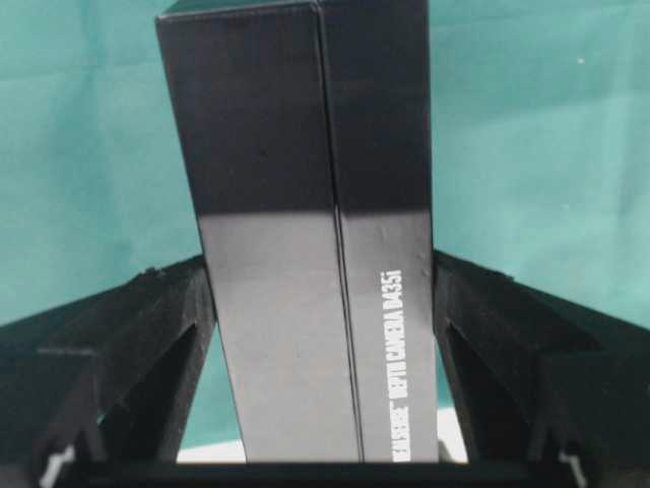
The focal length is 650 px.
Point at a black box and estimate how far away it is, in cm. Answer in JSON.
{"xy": [301, 97], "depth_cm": 13.4}
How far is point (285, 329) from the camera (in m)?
0.160
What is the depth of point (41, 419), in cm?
8.7
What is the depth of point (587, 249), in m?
0.358
